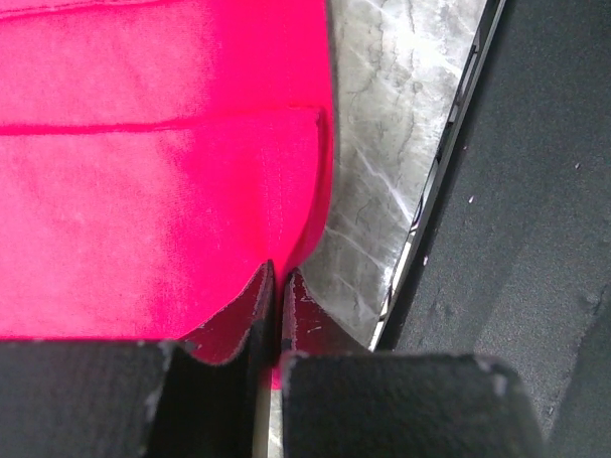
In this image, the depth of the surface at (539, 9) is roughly 132 mm.
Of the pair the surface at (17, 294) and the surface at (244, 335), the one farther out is the surface at (17, 294).
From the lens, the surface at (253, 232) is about 149 mm away.
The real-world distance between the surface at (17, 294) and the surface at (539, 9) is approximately 227 mm.
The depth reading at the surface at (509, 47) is 135 mm.
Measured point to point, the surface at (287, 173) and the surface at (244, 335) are 76 mm apart.
